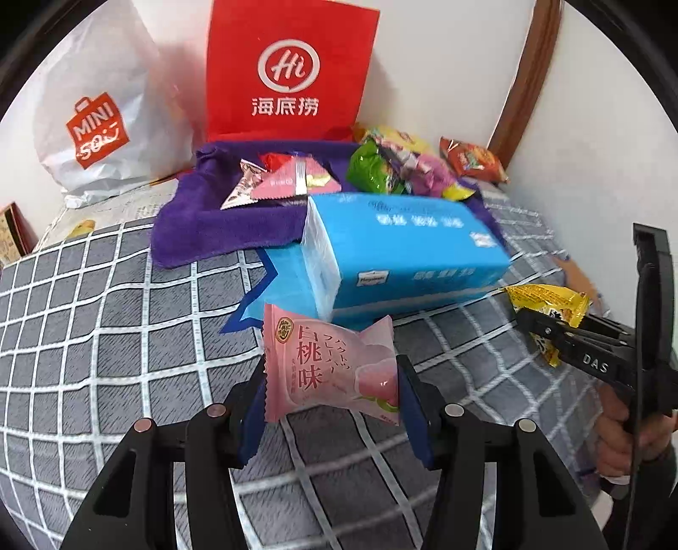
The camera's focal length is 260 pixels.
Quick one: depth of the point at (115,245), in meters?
0.184m.
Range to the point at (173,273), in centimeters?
18.4cm.
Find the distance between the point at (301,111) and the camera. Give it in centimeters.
30.7cm.
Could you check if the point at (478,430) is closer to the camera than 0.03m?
No.
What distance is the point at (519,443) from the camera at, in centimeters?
5.2cm.
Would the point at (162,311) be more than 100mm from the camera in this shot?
Yes.
